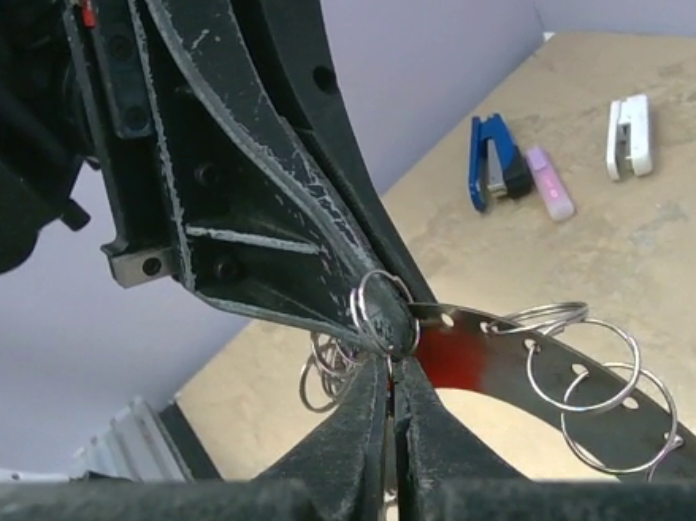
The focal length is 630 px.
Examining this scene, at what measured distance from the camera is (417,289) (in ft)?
0.516

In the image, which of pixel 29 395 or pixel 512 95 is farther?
pixel 512 95

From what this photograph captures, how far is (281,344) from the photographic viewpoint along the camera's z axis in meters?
0.706

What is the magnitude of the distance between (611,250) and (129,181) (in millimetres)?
462

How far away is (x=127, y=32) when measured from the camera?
0.566 ft

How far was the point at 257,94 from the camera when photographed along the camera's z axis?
17.0cm

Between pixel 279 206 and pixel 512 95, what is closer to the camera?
pixel 279 206

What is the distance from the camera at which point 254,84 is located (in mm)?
170

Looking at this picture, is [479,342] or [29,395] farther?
[29,395]

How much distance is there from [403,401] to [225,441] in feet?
1.876

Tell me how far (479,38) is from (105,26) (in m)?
0.757

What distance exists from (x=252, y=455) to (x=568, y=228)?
1.244 feet

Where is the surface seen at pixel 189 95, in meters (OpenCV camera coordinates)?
(-0.044, -0.045, 0.180)

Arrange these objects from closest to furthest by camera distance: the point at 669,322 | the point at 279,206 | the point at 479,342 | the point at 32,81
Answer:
the point at 479,342, the point at 279,206, the point at 32,81, the point at 669,322

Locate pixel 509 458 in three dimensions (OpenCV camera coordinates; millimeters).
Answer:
(123, 151, 456)

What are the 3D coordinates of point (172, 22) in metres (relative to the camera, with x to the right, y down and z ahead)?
(-0.043, -0.059, 0.163)

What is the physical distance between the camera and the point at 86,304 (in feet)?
2.274

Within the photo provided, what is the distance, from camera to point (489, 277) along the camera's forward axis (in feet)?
1.975

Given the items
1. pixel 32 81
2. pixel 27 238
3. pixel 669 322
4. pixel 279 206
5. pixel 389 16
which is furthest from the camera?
pixel 389 16

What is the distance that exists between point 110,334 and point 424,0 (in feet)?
1.796

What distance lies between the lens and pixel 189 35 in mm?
165

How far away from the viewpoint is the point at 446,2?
804 millimetres

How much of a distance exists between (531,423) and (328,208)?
0.368 metres
